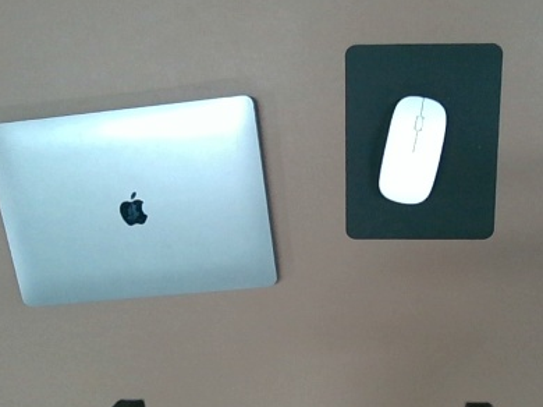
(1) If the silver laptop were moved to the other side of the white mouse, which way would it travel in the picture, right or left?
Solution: right
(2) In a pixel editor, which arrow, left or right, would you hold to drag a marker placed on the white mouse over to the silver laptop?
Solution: left
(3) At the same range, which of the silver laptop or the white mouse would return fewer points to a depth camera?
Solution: the white mouse
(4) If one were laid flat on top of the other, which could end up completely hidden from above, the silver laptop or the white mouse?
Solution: the white mouse
